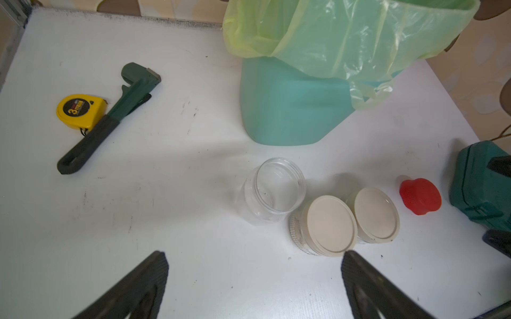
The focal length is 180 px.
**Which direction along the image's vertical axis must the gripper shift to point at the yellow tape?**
up

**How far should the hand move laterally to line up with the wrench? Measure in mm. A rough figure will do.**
249 left

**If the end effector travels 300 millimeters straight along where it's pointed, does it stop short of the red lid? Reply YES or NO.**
NO

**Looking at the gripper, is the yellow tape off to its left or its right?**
left

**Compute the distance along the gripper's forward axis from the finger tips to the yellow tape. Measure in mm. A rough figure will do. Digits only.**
231

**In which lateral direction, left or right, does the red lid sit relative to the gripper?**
right

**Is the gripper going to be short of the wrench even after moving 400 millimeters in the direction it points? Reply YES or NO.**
NO

